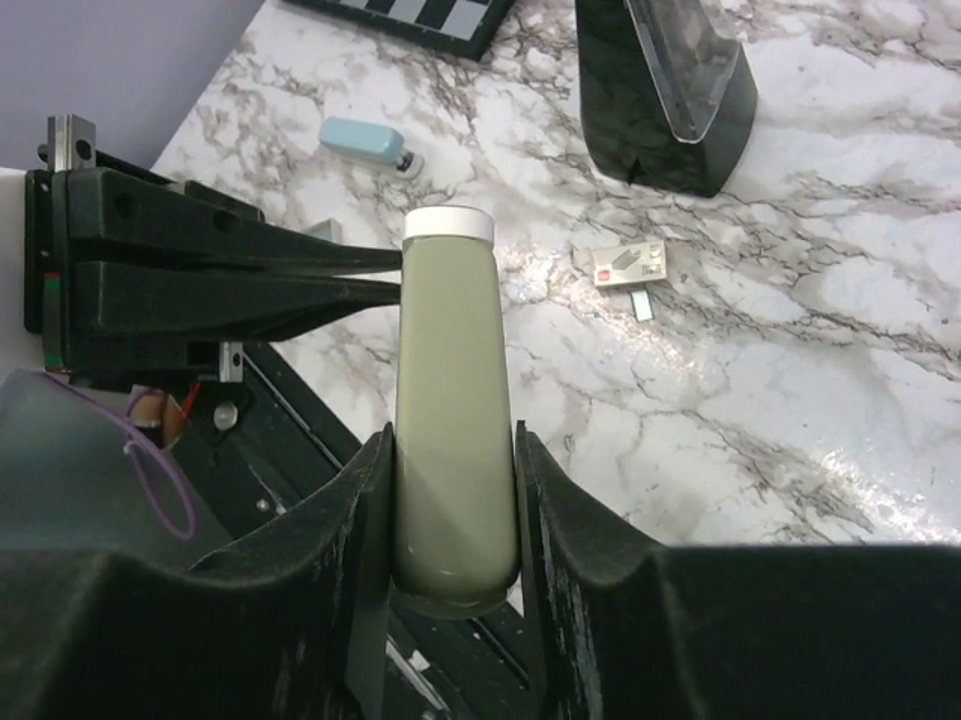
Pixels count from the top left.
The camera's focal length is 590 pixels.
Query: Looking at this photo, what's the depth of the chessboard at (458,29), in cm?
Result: 54.7 centimeters
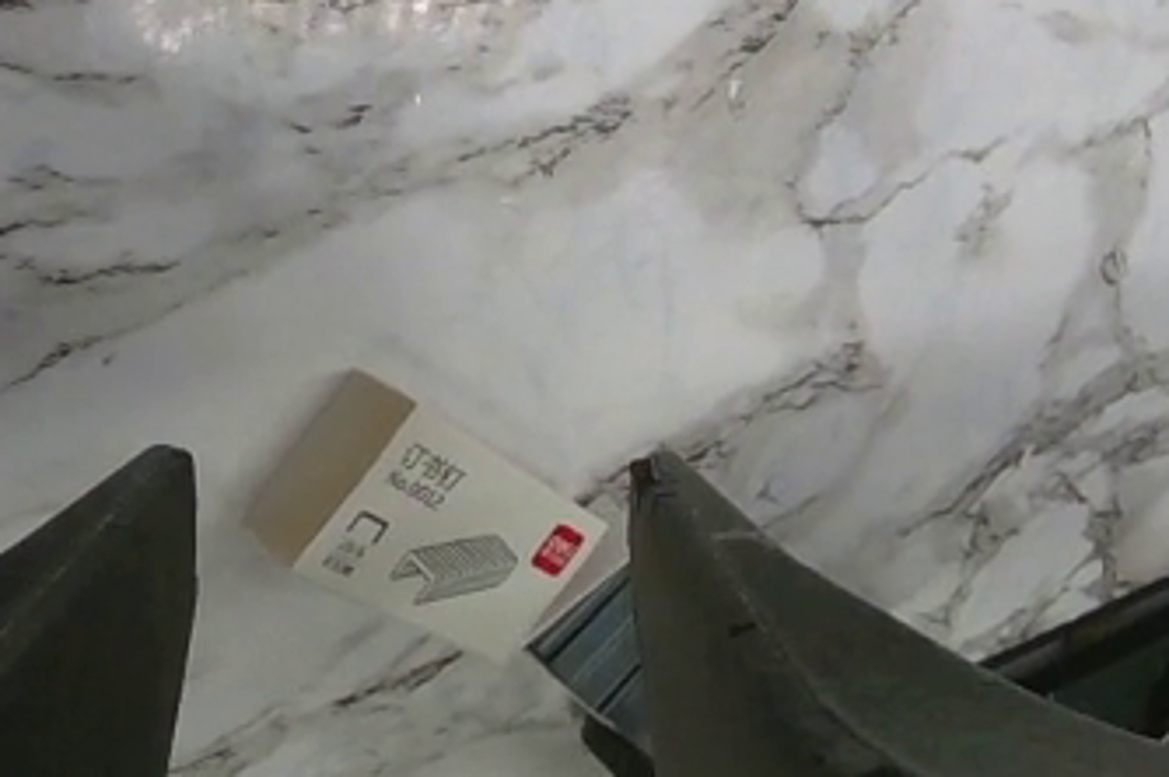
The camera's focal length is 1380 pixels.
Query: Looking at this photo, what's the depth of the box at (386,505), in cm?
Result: 20.0 centimeters
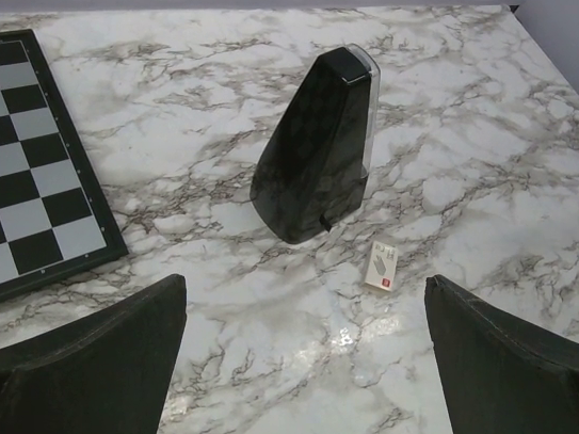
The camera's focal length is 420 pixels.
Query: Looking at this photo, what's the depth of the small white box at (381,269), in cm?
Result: 45.3 centimeters
